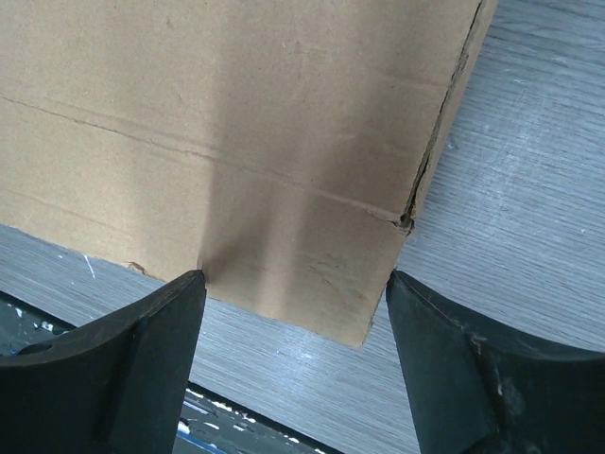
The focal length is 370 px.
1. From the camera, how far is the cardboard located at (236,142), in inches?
Somewhere near 5.1 in.
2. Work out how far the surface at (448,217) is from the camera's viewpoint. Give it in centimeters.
Maybe 17.9 cm.
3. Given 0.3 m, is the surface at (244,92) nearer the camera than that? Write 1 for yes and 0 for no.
1
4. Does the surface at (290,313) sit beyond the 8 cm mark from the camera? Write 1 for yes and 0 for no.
1
